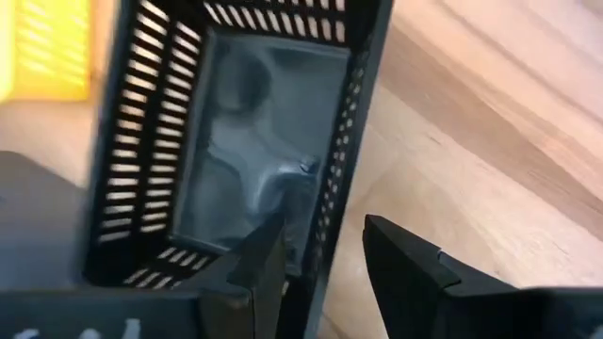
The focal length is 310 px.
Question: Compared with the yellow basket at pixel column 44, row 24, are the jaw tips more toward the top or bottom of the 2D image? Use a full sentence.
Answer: The jaw tips are closer to the bottom edge than the yellow basket at pixel column 44, row 24.

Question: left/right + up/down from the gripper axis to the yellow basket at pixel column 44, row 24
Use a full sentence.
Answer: To line the gripper up with the yellow basket at pixel column 44, row 24 in its own frame, it should move 6.9 inches left and 2.9 inches up.

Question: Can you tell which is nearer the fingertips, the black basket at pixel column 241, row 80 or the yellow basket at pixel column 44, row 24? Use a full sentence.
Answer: Of the black basket at pixel column 241, row 80 and the yellow basket at pixel column 44, row 24, the fingers are closer to the black basket.

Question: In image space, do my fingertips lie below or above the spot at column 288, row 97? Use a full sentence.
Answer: In the photo, the fingertips are below the spot at column 288, row 97.

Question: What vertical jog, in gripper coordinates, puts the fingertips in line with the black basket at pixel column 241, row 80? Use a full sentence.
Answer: For the arm to point straight at the black basket at pixel column 241, row 80, its up/down shift in the gripper's own frame is 1.6 inches up.

